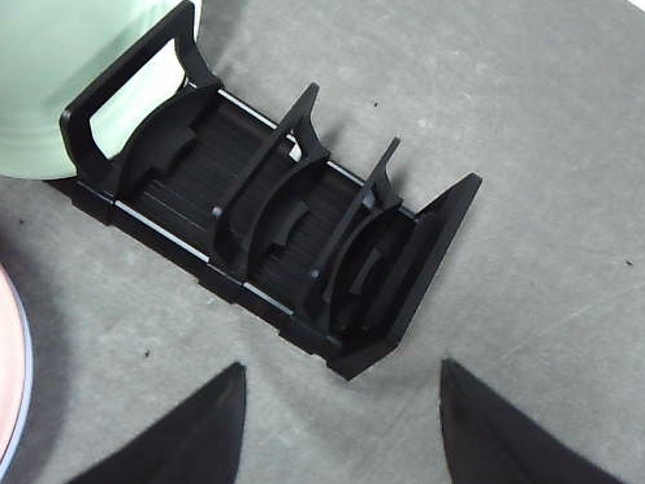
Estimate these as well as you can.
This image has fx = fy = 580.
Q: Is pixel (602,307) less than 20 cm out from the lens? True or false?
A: False
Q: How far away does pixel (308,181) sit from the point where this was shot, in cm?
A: Approximately 37.4 cm
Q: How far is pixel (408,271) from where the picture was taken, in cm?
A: Approximately 31.6 cm
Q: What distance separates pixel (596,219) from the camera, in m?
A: Approximately 0.444 m
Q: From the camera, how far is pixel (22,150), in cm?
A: Approximately 30.3 cm
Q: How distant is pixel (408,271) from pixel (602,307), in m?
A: Approximately 0.182 m
